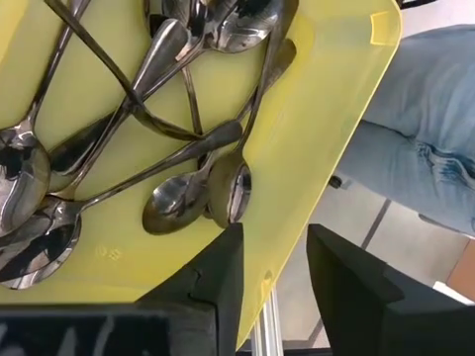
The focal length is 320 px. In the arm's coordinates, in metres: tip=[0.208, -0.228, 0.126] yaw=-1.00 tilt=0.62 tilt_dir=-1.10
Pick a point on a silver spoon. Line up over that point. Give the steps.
Silver spoon: pixel (0, 176)
Spot straight below the gripper: (147, 146)
Error right in the image ≈ -0.079 m
Error up in the image ≈ 0.005 m (measured parallel to the ground, though from here the point appears below the landing spot)
Image right, in the arm's axes = (cos(yaw), sin(yaw)) = (cos(-1.00), sin(-1.00)) = (0.540, -0.841)
Image up, in the arm's axes = (-sin(yaw), cos(yaw)) = (0.841, 0.540)
Move = error right × image right + error up × image up = -0.079 × (0.540, -0.841) + 0.005 × (0.841, 0.540) = (-0.038, 0.069) m
Goal = tip + move = (0.208, -0.228) + (-0.038, 0.069) = (0.170, -0.159) m
Length of the move = √((-0.038)² + 0.069²) = 0.079 m
Lined up already (within 0.02 m)? 0.079 ≥ 0.02, so no
